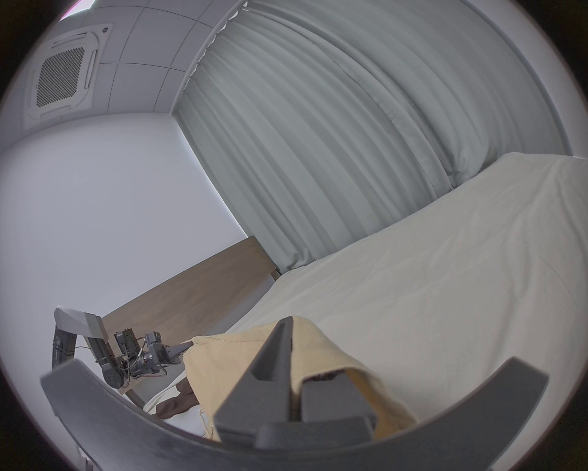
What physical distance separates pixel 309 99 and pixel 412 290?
3.888 ft

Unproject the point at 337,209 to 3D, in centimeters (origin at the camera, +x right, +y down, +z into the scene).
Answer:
(31.2, -18.5, 108.7)

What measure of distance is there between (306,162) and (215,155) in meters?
0.946

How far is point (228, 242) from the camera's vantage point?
1384mm

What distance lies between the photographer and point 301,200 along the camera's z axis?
119.3 cm

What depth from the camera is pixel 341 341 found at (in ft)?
1.152

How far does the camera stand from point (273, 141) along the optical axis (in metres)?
1.085

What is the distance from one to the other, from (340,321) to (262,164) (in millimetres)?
1210

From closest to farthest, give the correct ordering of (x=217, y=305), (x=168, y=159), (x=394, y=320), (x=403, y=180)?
(x=394, y=320), (x=403, y=180), (x=217, y=305), (x=168, y=159)

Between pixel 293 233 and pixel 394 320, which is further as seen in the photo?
pixel 293 233

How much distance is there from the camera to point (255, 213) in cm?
139.1

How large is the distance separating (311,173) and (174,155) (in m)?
1.465

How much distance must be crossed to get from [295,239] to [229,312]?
762 mm

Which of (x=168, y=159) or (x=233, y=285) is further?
(x=168, y=159)

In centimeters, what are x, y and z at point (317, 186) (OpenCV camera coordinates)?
(16.9, -35.2, 109.2)

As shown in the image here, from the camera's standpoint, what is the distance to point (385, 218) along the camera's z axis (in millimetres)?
939

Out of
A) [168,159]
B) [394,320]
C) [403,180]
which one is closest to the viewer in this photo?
[394,320]

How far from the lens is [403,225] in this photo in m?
0.758

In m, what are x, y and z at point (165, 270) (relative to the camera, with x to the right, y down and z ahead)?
(-0.892, 0.242, 0.906)

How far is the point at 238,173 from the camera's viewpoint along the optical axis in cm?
132.2

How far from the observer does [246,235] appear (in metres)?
1.549

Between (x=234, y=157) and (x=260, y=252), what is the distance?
91.2 centimetres

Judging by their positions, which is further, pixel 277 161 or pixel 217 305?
pixel 277 161
